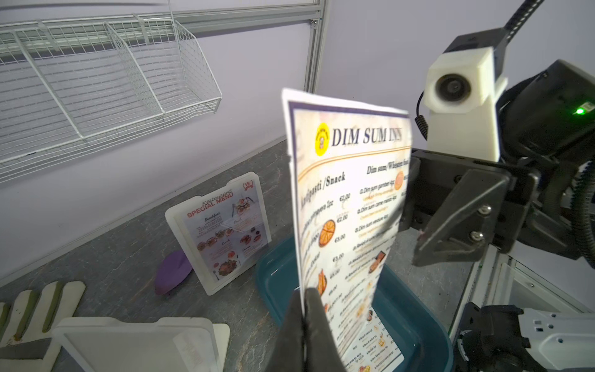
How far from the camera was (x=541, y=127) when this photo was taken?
15.8 centimetres

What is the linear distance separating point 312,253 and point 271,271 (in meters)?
0.436

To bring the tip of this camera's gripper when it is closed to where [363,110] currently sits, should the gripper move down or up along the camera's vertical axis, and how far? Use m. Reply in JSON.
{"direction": "up", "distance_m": 0.082}

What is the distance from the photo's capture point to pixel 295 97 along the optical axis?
0.066 meters

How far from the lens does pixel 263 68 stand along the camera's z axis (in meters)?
0.645

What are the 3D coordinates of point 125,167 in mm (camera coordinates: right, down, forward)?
(-426, -36, 508)

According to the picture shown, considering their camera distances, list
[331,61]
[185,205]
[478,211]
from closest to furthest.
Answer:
[478,211] < [185,205] < [331,61]

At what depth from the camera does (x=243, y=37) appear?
21.62 inches

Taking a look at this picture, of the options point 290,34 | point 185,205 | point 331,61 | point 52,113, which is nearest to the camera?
point 185,205

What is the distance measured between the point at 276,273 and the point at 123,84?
0.497 metres

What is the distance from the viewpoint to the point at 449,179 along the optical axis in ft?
0.514

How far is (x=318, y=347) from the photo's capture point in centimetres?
6.2

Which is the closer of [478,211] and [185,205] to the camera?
[478,211]

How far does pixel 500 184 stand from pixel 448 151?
4.8cm

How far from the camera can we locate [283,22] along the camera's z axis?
61.1cm

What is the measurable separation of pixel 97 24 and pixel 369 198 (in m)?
0.507

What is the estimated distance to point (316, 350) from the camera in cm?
6.1

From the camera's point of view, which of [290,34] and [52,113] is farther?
[290,34]

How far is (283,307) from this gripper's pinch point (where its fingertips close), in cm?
41.4

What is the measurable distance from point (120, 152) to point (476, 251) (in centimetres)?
64.9

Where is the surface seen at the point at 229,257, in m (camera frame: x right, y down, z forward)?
(-0.151, 0.149, 0.446)

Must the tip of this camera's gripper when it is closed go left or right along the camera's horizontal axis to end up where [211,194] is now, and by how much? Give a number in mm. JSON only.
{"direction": "left", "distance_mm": 155}

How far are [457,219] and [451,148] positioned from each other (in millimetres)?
61

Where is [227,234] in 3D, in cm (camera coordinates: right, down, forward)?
(-14.6, 9.7, 42.0)

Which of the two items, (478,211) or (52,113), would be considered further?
(52,113)

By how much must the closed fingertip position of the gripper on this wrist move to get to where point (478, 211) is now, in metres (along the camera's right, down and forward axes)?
(0.120, -0.032, 0.045)

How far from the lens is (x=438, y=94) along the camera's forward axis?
5.54 inches
